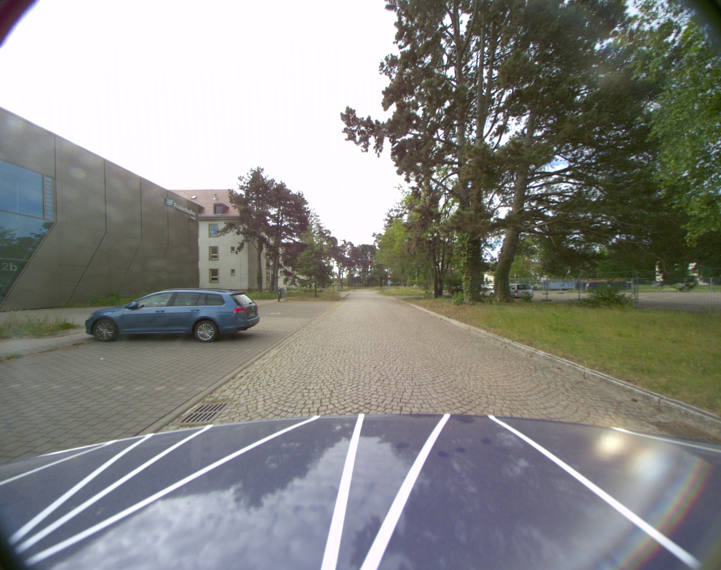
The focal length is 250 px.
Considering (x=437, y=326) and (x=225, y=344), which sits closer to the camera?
(x=225, y=344)

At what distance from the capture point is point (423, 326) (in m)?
10.2

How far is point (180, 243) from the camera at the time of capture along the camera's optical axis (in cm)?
2423

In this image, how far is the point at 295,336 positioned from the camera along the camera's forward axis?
8.93 metres

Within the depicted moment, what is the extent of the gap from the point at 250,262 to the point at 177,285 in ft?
52.0

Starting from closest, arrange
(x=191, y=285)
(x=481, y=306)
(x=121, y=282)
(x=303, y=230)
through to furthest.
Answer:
(x=481, y=306) < (x=121, y=282) < (x=191, y=285) < (x=303, y=230)

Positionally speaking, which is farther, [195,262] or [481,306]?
[195,262]

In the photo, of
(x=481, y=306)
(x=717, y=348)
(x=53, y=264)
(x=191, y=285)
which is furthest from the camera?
(x=191, y=285)

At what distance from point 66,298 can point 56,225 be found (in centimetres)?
417

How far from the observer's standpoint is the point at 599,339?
20.7ft

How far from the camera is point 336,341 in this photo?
759 cm

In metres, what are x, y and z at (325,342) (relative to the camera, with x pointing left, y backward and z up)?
(1.08, -7.59, -1.63)

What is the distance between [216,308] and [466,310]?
10763 mm

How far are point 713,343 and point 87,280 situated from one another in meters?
27.5

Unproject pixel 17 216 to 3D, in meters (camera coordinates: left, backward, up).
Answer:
(17.30, -12.73, 3.57)

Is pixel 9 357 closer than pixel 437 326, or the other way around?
pixel 9 357

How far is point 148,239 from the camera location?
2059 centimetres

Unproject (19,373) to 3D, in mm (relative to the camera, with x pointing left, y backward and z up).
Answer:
(6624, -4901, -1662)

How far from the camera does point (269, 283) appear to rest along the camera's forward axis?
154 feet

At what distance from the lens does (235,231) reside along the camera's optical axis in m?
38.6

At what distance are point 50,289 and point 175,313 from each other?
46.3 ft

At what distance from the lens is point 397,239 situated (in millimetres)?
22867

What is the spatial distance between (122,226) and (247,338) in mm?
17986
